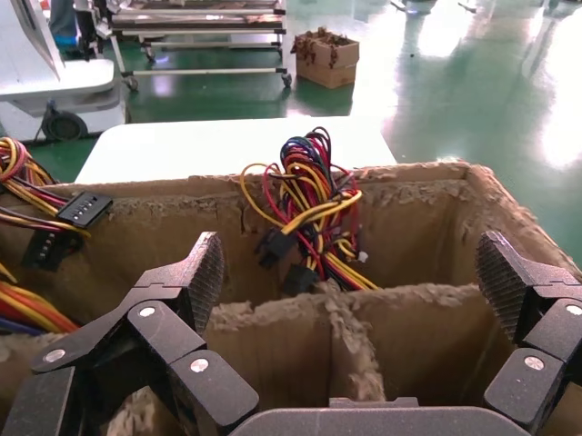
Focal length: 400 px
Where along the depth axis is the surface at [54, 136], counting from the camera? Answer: Roughly 221.0 cm.
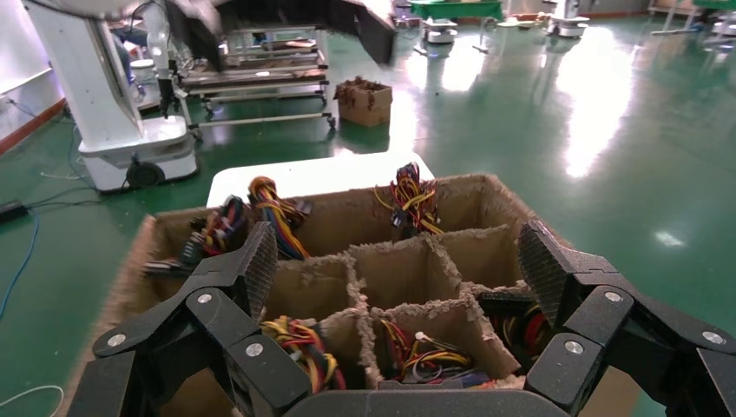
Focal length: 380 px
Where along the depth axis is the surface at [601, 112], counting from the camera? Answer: Roughly 357.5 cm.
